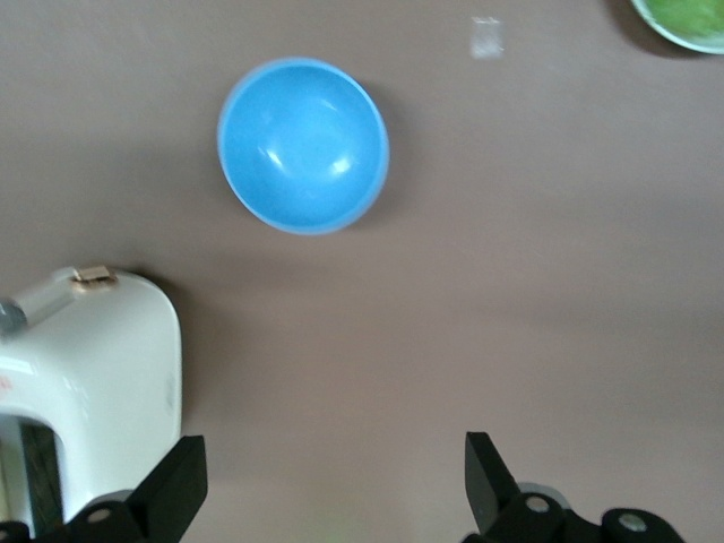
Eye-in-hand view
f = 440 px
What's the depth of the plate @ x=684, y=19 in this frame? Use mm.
338
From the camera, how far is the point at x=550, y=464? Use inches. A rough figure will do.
21
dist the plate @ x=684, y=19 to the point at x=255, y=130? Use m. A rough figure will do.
0.35
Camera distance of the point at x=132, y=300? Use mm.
403
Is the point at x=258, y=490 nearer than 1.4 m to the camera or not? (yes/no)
Yes.
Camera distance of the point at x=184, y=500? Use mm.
132
